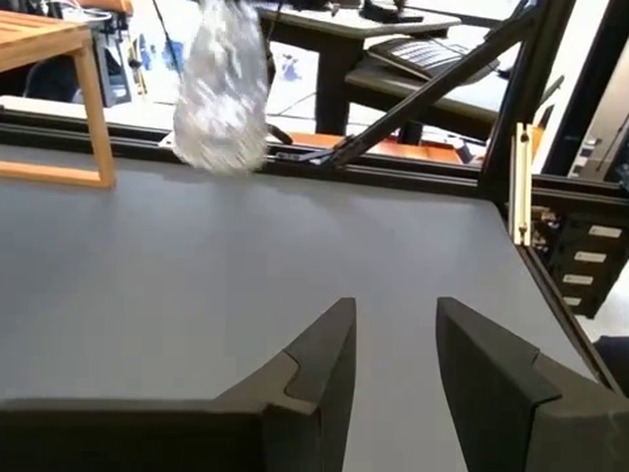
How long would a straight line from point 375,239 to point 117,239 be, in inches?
10.0 in.
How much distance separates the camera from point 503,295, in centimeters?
39.3 cm.
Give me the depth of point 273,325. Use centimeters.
33.9 cm.
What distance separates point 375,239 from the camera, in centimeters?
45.8 cm.
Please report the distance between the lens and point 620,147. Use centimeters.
308.2 cm.
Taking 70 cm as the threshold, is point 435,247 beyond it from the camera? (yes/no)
No.
